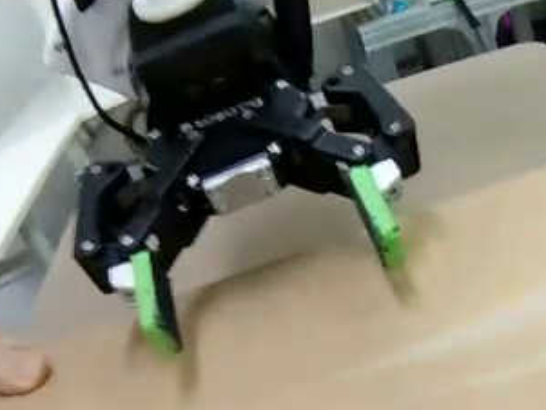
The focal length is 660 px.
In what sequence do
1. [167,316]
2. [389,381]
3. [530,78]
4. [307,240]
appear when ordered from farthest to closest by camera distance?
[530,78], [307,240], [167,316], [389,381]

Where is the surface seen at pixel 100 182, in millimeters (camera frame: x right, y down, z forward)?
(-79, -12, 296)

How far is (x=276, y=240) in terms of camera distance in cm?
51.2

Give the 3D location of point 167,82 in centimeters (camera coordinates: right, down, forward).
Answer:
(-4.7, -5.5, 29.0)

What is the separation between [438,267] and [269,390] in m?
0.080

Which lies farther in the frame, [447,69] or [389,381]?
[447,69]

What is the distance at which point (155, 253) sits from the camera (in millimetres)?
269

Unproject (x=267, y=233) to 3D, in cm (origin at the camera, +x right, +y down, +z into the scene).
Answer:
(-0.5, 2.2, 52.5)

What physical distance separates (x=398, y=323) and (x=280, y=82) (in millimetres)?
133

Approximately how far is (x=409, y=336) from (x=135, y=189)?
0.459 feet

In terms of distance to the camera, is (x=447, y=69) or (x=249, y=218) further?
(x=447, y=69)

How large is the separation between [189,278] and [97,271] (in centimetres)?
24.4

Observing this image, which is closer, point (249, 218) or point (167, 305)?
point (167, 305)

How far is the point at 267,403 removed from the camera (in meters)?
0.217

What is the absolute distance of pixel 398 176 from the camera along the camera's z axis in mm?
254

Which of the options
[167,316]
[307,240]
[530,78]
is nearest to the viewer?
[167,316]

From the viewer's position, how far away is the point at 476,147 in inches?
20.68

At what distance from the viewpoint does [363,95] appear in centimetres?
27.9

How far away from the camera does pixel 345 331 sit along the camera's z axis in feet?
0.769

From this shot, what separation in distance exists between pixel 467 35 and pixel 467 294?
56.96 inches

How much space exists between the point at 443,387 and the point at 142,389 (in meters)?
0.125

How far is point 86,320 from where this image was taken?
20.44 inches

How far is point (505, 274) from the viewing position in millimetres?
225
